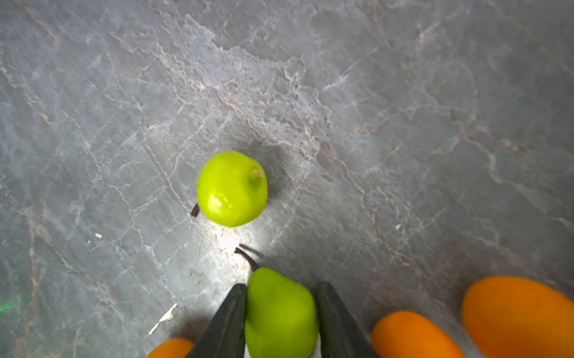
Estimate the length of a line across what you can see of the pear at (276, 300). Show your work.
True size ≈ 2.8 cm
Edge pixels: (245, 304), (312, 296)
Apparent size = √((312 − 245)² + (304 − 296)²) = 67 px
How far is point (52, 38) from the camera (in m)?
0.12
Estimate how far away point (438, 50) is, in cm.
8.7
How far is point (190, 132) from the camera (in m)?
0.11
